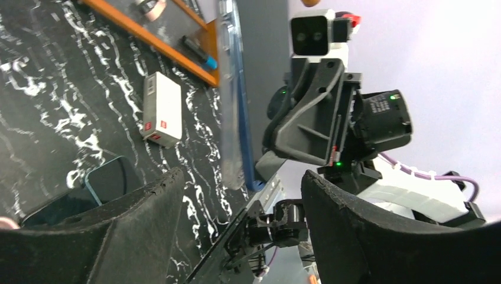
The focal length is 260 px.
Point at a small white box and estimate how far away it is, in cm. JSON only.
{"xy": [162, 118], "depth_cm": 40.3}
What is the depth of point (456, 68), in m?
0.587
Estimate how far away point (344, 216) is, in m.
0.087
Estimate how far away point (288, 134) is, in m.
0.190
